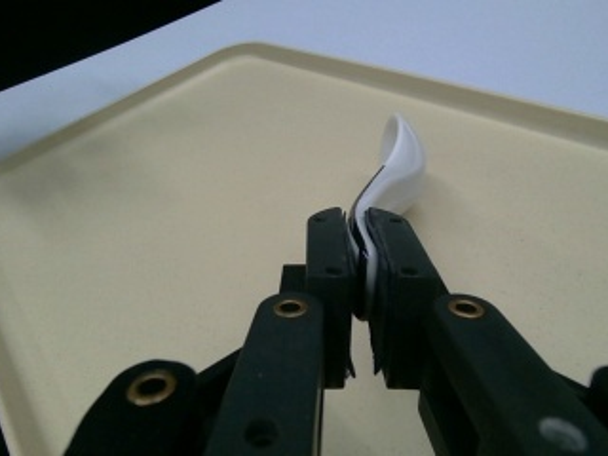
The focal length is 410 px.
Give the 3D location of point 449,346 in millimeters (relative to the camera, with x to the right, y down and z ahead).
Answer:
(22, 18, 62)

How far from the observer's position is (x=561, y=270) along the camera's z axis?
15.1 cm

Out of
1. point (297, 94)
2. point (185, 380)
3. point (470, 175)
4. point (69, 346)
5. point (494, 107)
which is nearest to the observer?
point (185, 380)

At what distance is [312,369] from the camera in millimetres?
57

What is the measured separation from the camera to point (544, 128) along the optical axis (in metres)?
0.207

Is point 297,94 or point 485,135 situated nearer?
point 485,135

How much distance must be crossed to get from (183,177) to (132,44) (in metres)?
0.294

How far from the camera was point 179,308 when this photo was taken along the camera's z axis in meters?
0.178

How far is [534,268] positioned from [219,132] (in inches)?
8.18

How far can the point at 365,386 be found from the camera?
137 millimetres

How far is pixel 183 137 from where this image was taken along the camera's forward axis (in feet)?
0.932

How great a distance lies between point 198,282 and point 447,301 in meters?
0.137

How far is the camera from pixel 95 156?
28.9 centimetres

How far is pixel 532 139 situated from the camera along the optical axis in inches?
8.14

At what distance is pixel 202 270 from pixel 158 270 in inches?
0.90

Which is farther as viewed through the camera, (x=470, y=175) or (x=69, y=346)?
(x=470, y=175)

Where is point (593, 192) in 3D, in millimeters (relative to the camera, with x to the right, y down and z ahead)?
(126, -15, 174)
